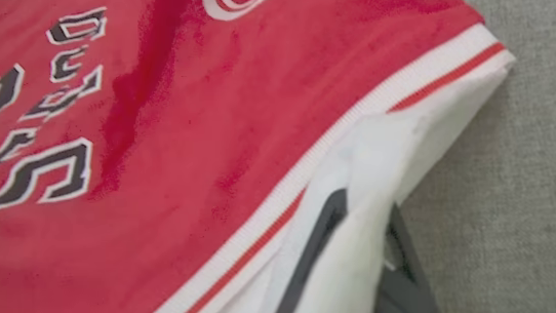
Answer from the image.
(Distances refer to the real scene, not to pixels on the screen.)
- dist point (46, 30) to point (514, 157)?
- About 26.3 centimetres.
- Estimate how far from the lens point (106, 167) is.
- 19.7 centimetres, roughly.
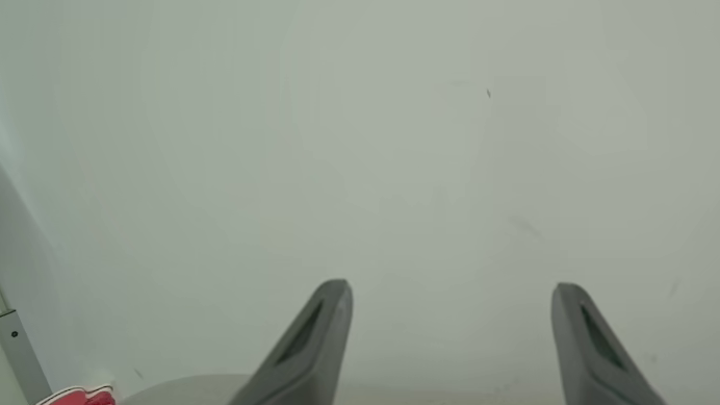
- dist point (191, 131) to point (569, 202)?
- About 57.1 centimetres.
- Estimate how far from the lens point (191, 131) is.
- 83.3 centimetres, roughly.
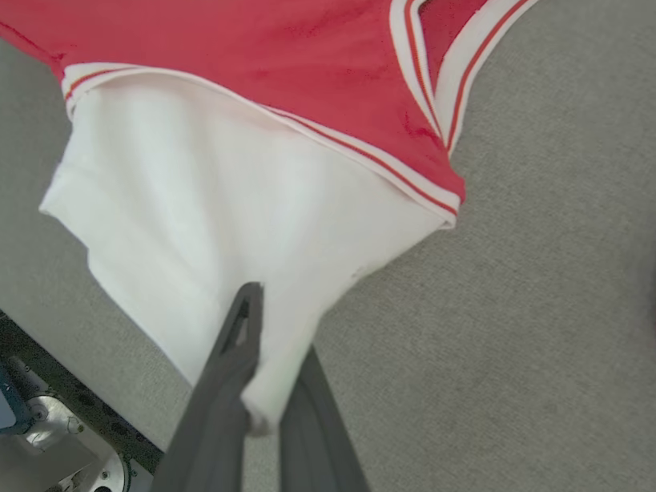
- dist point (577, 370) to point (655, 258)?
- About 7.0 centimetres.
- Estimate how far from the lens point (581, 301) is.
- 22.4 centimetres, roughly.
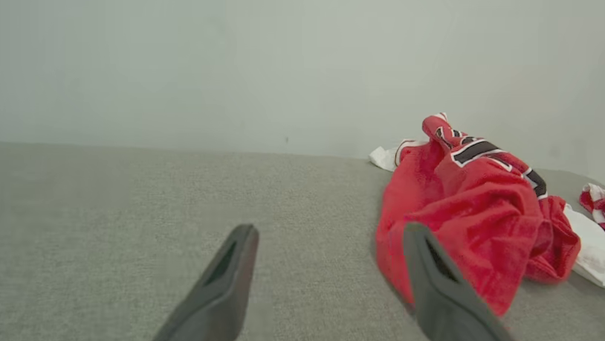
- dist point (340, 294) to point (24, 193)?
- About 23.2 centimetres.
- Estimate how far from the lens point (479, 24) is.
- 67.2 centimetres, roughly.
